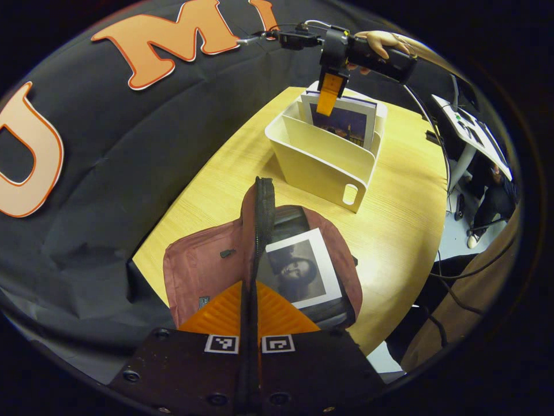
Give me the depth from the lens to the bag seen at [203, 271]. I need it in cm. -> 32.8
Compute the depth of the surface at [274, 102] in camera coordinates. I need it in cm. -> 73.8
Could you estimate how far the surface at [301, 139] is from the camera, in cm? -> 42.5
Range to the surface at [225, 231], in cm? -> 36.6
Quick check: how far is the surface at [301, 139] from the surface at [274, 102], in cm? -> 48.8
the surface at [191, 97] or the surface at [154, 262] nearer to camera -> surface at [191, 97]
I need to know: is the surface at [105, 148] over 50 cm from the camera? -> no
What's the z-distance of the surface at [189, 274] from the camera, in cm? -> 32.4
